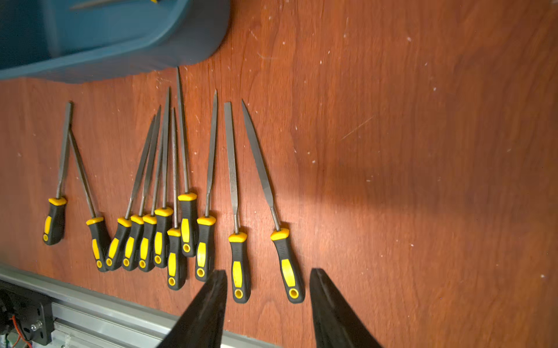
Q: Is the separation between the shallow teal-blue plastic tub at (86, 39) and the tool tip below 60 cm?
A: yes
